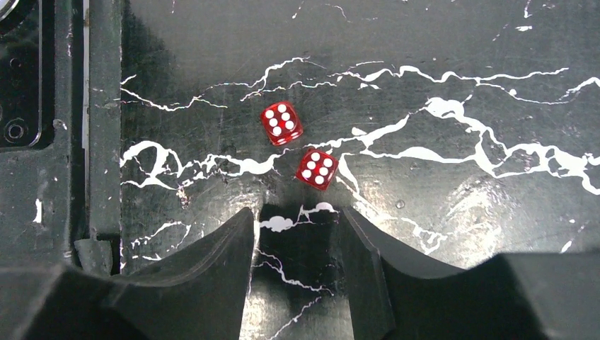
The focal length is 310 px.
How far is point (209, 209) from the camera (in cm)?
17.0
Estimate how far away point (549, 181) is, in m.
0.162
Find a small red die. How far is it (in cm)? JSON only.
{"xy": [281, 124], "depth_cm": 15.4}
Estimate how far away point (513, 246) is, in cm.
16.1
